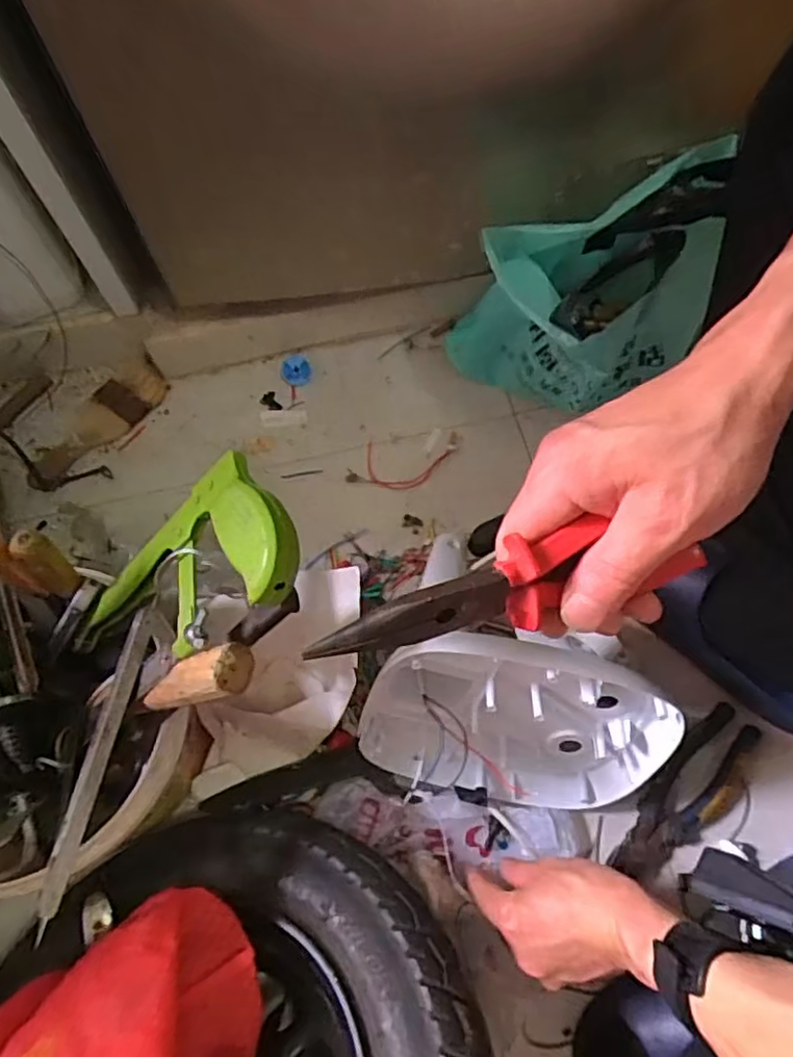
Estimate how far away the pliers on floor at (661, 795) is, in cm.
57.6
